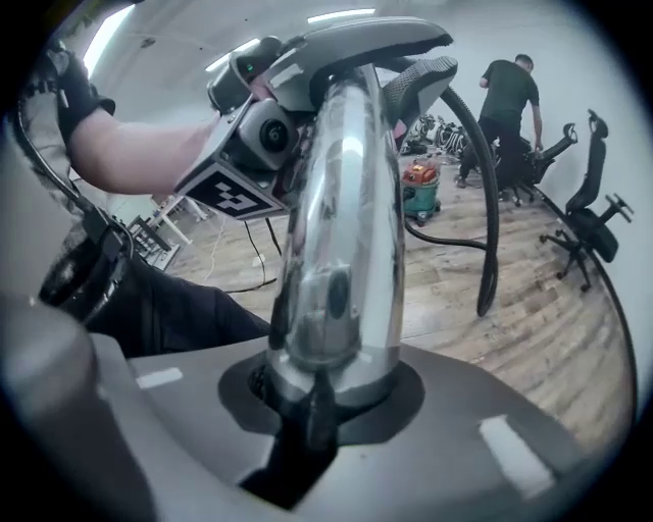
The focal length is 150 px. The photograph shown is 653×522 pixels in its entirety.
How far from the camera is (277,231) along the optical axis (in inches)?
64.18

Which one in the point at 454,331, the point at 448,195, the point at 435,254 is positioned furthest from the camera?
the point at 448,195

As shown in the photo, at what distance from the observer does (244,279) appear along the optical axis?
4.233ft

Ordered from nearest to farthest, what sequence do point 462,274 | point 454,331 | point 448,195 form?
point 454,331
point 462,274
point 448,195

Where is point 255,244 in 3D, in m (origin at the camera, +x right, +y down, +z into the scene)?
(-0.768, -0.122, 1.593)

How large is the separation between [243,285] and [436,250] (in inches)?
62.00

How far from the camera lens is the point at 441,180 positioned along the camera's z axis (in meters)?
1.491

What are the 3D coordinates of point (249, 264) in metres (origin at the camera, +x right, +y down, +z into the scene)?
(-0.745, 0.090, 1.409)

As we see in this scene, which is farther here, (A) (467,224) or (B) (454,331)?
(A) (467,224)

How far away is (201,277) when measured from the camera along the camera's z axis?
4.892 feet

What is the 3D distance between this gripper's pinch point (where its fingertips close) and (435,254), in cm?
116.0

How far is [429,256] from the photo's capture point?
970mm

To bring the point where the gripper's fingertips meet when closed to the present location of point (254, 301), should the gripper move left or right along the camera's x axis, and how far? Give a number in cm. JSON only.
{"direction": "left", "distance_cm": 55.1}

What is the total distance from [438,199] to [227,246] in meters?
2.362

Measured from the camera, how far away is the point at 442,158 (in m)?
1.862

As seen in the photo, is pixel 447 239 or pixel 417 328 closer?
pixel 417 328

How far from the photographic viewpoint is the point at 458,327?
25.25 inches

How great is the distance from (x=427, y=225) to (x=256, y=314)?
1.513 m

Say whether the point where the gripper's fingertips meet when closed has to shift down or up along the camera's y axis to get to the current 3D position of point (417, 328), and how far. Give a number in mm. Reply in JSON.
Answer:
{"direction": "down", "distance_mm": 345}

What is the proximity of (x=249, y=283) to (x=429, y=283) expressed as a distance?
136.5 cm

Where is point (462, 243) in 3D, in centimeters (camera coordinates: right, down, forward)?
(102.3, -9.1, 93.3)

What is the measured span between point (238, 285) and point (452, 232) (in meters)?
1.864

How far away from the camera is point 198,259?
1782 millimetres

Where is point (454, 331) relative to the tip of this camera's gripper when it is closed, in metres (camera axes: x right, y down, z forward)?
(0.698, 0.360, 0.531)

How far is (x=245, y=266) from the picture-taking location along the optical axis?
4.599ft

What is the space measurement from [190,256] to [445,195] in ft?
11.293
